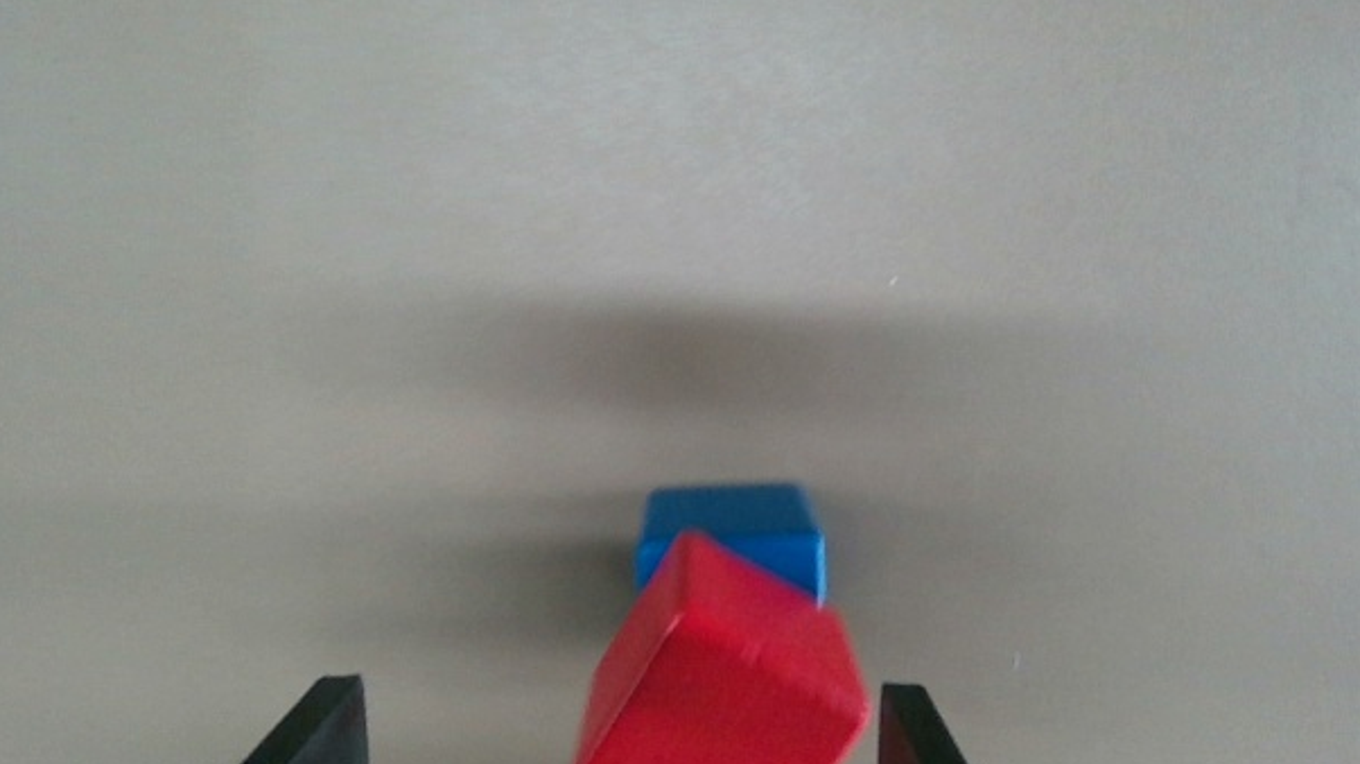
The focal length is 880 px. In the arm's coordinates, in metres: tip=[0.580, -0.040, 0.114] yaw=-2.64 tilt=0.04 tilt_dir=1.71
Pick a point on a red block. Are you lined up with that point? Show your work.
Red block: at (726, 706)
Spot straight below the gripper: (637, 653)
Error right in the picture ≈ 0.018 m
Error up in the picture ≈ -0.010 m
Picture right, in the arm's axes = (cos(yaw), sin(yaw)) = (cos(-2.64), sin(-2.64)) = (-0.877, -0.481)
Picture up, in the arm's axes = (-sin(yaw), cos(yaw)) = (0.481, -0.877)
Move = error right · picture right + error up · picture up = 0.018 · (-0.877, -0.481) + (-0.010) · (0.481, -0.877) = (-0.021, 0.000) m
Target = tip + move = (0.580, -0.040) + (-0.021, 0.000) = (0.559, -0.040) m
Length of the move = √((-0.021)² + 0.000²) = 0.021 m
Lined up (within 0.02 m)? 0.021 ≥ 0.02, so no
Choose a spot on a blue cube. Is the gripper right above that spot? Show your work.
Blue cube: at (733, 527)
Spot straight below the gripper: (637, 653)
Error right in the picture ≈ 0.022 m
Error up in the picture ≈ 0.007 m
Picture right, in the arm's axes = (cos(yaw), sin(yaw)) = (cos(-2.64), sin(-2.64)) = (-0.877, -0.481)
Picture up, in the arm's axes = (-sin(yaw), cos(yaw)) = (0.481, -0.877)
Move = error right · picture right + error up · picture up = 0.022 · (-0.877, -0.481) + 0.007 · (0.481, -0.877) = (-0.016, -0.017) m
Target = tip + move = (0.580, -0.040) + (-0.016, -0.017) = (0.564, -0.057) m
Length of the move = √((-0.016)² + (-0.017)²) = 0.023 m
Lined up (within 0.02 m)? 0.023 ≥ 0.02, so no
